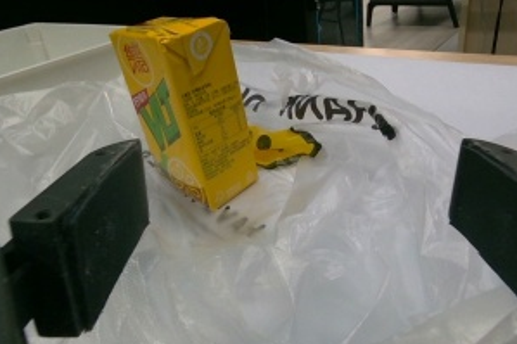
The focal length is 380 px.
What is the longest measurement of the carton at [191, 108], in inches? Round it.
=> 5 inches, roughly.
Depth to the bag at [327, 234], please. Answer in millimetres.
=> About 185 millimetres.
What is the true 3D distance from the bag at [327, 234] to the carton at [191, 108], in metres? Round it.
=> That's roughly 0.10 metres.
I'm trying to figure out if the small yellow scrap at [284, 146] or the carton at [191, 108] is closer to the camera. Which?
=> It's the carton.
